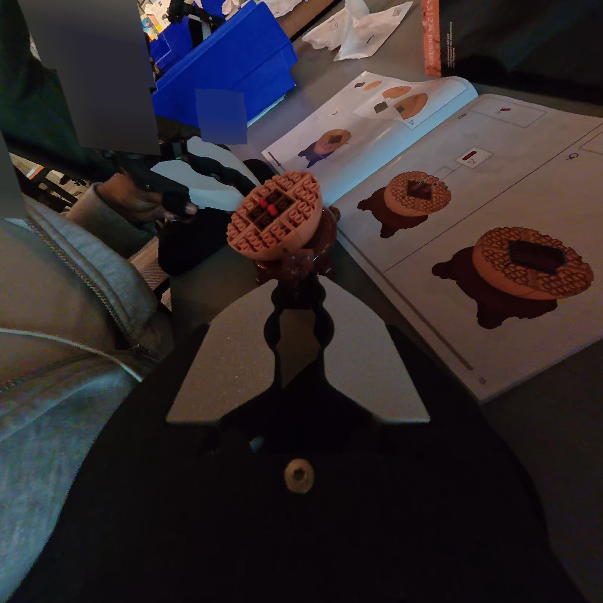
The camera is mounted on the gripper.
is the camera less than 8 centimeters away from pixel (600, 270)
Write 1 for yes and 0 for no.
0
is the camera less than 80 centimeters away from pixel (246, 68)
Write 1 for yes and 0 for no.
1
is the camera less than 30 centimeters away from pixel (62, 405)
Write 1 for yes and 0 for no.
1
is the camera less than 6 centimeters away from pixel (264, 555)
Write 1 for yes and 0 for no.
1
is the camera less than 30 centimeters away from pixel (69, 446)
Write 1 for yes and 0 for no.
1
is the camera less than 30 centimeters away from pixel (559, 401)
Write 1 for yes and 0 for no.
1
